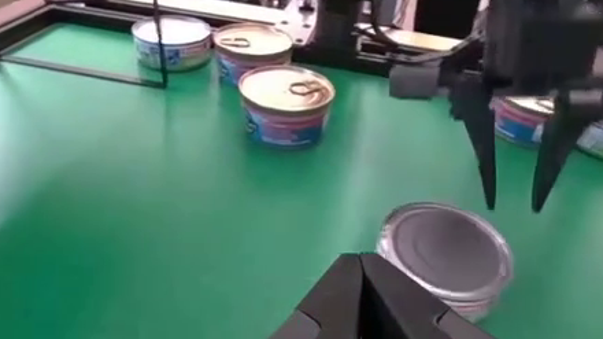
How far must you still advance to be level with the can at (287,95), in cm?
30.8 cm.

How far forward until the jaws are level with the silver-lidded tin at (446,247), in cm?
14.4 cm.

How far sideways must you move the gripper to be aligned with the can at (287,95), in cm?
Left: 4.3 cm.

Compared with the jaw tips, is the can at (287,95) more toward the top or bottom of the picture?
Top.

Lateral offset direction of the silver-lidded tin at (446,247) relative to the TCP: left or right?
Right.

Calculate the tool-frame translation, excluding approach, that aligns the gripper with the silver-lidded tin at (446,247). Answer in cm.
Right: 6.3 cm, then down: 6.3 cm.

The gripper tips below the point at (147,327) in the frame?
No.

